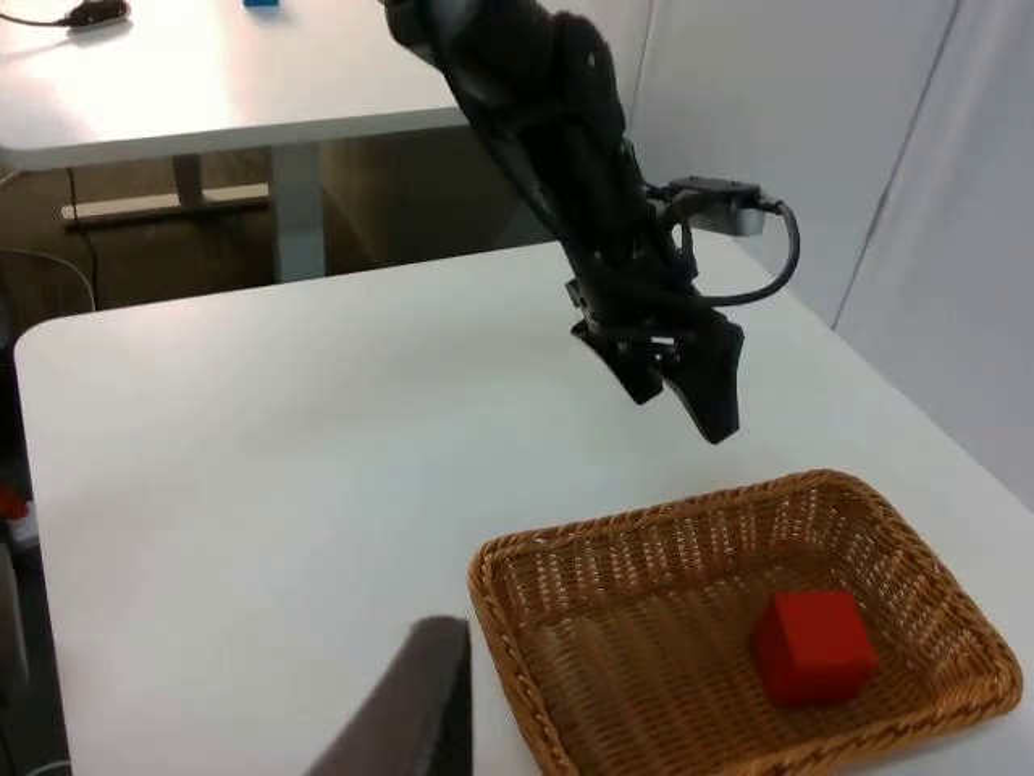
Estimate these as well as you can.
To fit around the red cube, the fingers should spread 7.2 centimeters.
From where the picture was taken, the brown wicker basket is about 61.7 centimeters away.
